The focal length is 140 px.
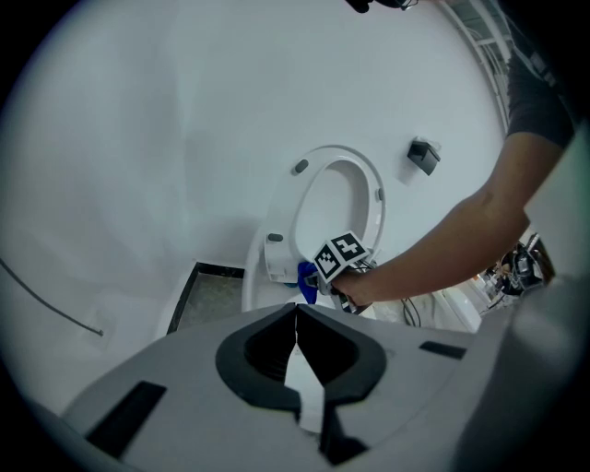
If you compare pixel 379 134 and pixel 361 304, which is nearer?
pixel 361 304

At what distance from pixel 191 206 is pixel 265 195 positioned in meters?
0.366

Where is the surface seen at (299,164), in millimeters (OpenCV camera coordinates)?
(9, -170, 310)

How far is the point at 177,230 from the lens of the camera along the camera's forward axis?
1.727 ft

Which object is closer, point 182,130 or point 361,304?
point 361,304

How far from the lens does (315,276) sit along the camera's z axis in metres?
0.322

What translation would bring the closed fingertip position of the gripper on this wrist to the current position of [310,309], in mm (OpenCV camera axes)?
(3, 0, -17)

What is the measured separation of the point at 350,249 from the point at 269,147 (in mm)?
504

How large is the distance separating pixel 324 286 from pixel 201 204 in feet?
2.061

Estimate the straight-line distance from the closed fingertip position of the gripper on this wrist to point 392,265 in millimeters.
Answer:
178

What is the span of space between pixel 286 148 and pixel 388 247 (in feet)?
3.131

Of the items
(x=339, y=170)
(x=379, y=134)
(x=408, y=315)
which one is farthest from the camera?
(x=408, y=315)

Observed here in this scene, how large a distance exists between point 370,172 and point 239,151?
0.490 m

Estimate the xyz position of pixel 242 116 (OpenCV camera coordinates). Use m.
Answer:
(-0.203, -0.461, 0.422)

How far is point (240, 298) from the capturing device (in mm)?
709

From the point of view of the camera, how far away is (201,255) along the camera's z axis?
2.317 feet

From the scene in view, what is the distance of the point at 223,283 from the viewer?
29.48 inches

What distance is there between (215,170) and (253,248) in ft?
1.317

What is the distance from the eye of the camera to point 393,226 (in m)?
0.826

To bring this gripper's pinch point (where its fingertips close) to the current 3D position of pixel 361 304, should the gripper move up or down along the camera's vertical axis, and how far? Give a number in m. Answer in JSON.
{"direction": "down", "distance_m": 0.086}

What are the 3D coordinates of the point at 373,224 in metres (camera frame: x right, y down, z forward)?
(0.255, -0.037, 0.418)

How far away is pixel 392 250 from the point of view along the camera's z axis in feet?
3.132

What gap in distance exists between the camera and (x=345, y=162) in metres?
0.331

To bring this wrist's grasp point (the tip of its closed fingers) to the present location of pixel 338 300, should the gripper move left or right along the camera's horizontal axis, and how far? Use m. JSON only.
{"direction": "right", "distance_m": 0.085}

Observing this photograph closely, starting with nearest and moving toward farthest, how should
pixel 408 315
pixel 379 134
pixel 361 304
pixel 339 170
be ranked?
pixel 361 304
pixel 339 170
pixel 379 134
pixel 408 315

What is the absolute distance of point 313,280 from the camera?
12.94 inches

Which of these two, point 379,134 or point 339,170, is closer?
point 339,170
